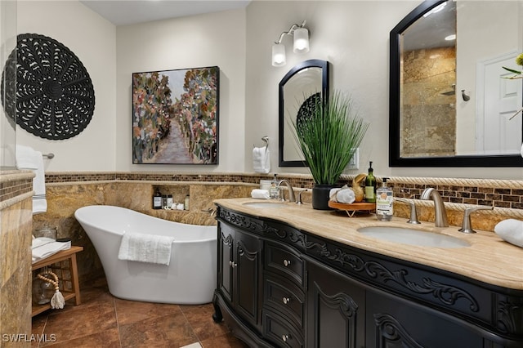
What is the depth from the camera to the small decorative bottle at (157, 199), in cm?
298.2
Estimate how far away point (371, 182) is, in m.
1.529
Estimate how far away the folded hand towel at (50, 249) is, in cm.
211.7
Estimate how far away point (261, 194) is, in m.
2.178
